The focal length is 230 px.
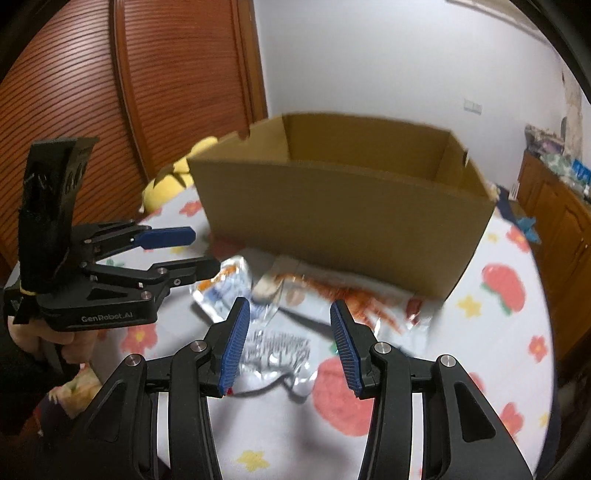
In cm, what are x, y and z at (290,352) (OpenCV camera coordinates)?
(0.1, 8.3, 16.2)

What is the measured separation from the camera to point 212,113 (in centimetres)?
93.2

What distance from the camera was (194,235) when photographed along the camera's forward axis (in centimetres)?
20.9

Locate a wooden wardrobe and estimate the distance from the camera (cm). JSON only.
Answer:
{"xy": [129, 92], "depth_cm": 53.4}

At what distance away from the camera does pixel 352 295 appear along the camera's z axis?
0.192 metres

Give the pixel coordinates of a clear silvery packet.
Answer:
[276, 351]

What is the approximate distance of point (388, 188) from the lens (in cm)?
14.5

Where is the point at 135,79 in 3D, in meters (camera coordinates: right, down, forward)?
(-0.570, -0.616, 0.527)

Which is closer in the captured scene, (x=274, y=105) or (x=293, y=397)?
(x=293, y=397)

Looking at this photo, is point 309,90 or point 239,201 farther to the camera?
point 309,90

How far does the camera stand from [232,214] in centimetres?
25.3

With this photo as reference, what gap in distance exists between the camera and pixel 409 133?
0.290m

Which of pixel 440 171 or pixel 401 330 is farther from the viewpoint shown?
pixel 440 171

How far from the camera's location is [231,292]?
0.690ft

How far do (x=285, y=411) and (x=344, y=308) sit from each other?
0.343ft

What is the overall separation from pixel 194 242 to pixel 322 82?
2.014 meters

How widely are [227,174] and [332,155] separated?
23.7 cm

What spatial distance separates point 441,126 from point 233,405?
6.917ft

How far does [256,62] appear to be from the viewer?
165.0 cm
